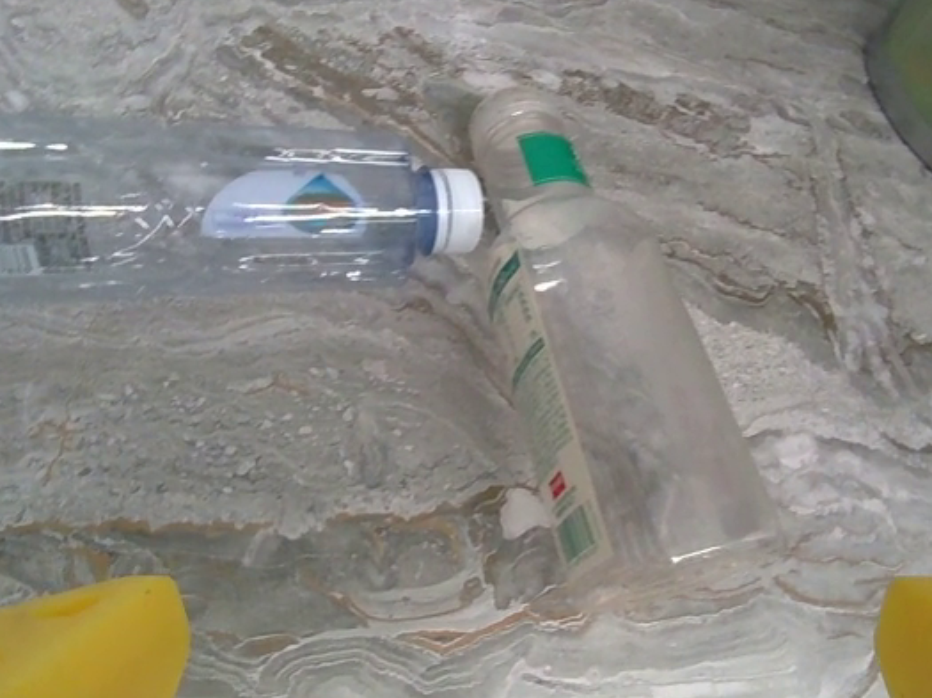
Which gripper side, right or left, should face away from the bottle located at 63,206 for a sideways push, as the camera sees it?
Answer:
Right
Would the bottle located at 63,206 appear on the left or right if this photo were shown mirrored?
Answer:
Right
